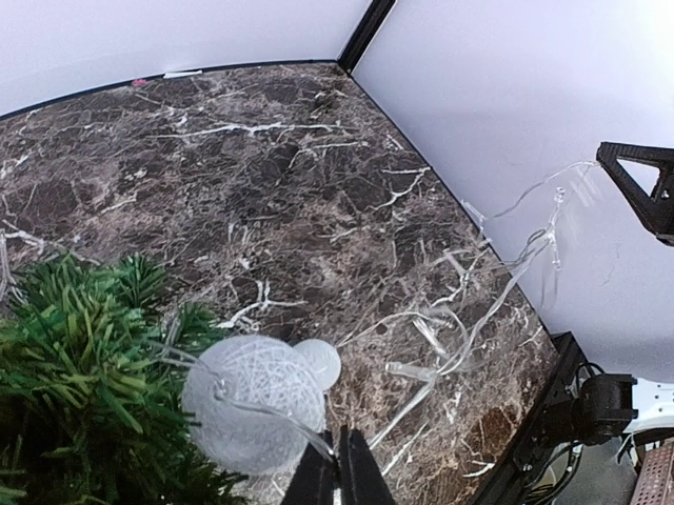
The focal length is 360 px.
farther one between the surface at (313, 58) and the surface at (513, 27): the surface at (313, 58)
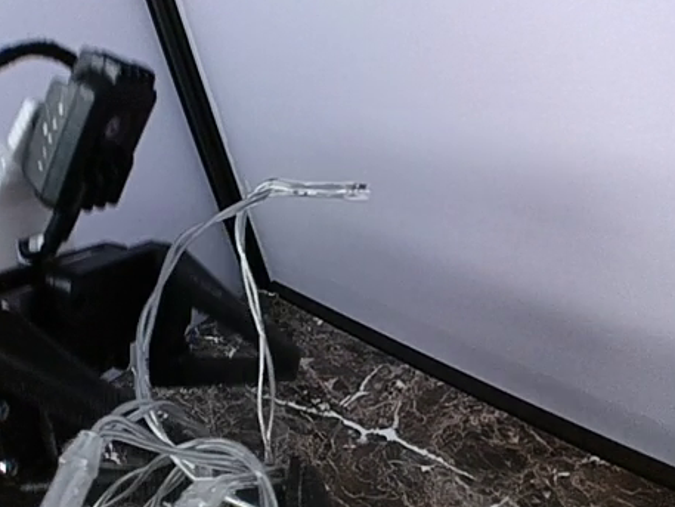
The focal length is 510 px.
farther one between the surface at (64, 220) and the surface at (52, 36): the surface at (52, 36)
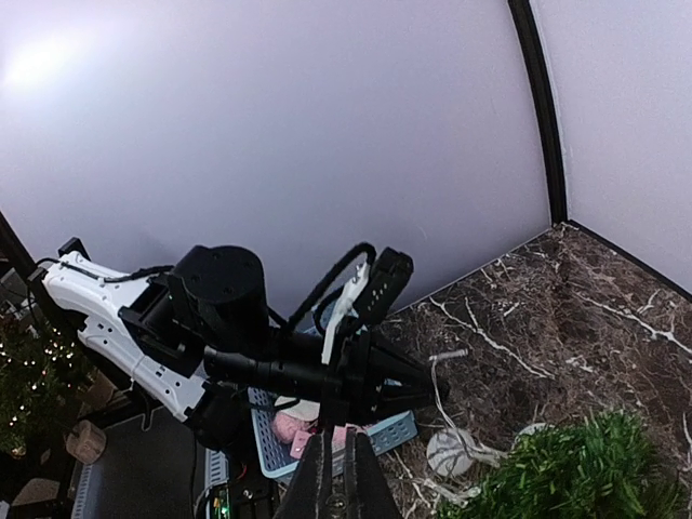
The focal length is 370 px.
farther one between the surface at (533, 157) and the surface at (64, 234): the surface at (533, 157)
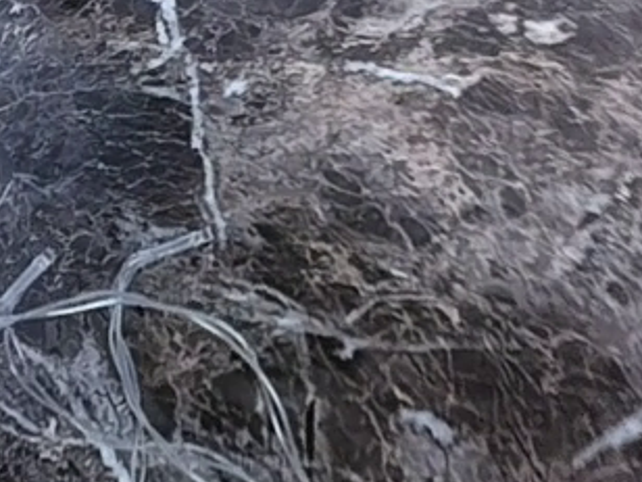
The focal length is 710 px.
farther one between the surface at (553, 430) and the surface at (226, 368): the surface at (226, 368)
